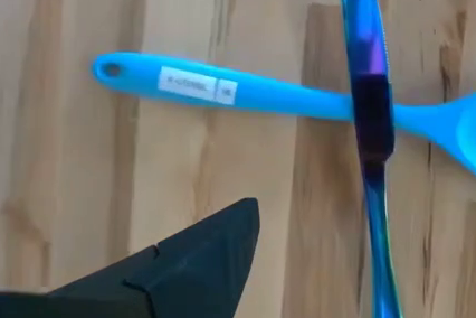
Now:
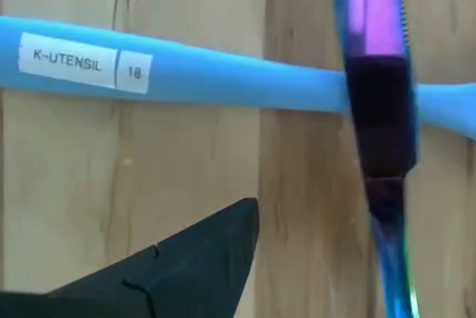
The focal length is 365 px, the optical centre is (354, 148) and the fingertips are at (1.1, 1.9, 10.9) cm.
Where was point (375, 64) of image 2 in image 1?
[369, 79]
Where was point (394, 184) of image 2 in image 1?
[379, 165]
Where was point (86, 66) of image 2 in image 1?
[198, 87]
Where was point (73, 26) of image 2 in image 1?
[188, 62]
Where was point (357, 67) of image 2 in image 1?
[357, 81]
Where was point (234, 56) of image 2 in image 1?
[285, 84]
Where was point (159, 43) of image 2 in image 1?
[241, 74]
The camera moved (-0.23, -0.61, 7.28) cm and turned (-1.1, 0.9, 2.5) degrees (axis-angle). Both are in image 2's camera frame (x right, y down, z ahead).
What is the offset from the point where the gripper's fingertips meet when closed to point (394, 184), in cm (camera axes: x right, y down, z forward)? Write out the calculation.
Same point in image 1: (379, 165)
Lens distortion: small
Without the rotation = (379, 165) rotated by (1.1, -0.9, -2.5) degrees = (374, 157)
Disparity in y = 157 - 184 = -27 px
Pixels from centre = 157 - 148 = 9 px
Depth = (focal length * move down - pixels from centre * move ahead) / disparity = (365 * (-0.61) - 9 * 7.28) / (-27) = (-222.65 - 65.52) / (-27) = -288.17 / (-27) = 10.7 cm
Right of the camera = (x - centre x) * depth / focal length = (394 - 354) * 10.7 / 365 = 1.2 cm
Down from the camera = (y - centre y) * depth / focal length = (184 - 148) * 10.7 / 365 = 1.1 cm
From the fingertips = (right, down, depth) - fingertips = (1.2, 1.1, 10.7) - (1.1, 1.9, 10.9) = (0.1, -0.8, -0.2) cm
Between the fingers? yes
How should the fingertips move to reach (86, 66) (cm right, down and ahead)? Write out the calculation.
Same point in image 1: (198, 87)
Lens distortion: small
Without the rotation = (198, 87) rotated by (1.1, -0.9, -2.5) degrees = (188, 86)
Disparity in x = 188 - 86 = 102 px
Pixels from centre = 188 - 354 = -166 px
Depth = (focal length * move right - pixels from centre * move ahead) / disparity = (365 * (-0.23) - (-166) * 7.28) / 102 = (-83.95 - (-1208.48)) / 102 = 1124.53 / 102 = 11.0 cm
Right of the camera = (x - centre x) * depth / focal length = (86 - 354) * 11.0 / 365 = -8.1 cm
Down from the camera = (y - centre y) * depth / focal length = (66 - 148) * 11.0 / 365 = -2.5 cm
From the fingertips = (right, down, depth) - fingertips = (-8.1, -2.5, 11.0) - (1.1, 1.9, 10.9) = (-9.2, -4.4, 0.1) cm
Between the fingers? no
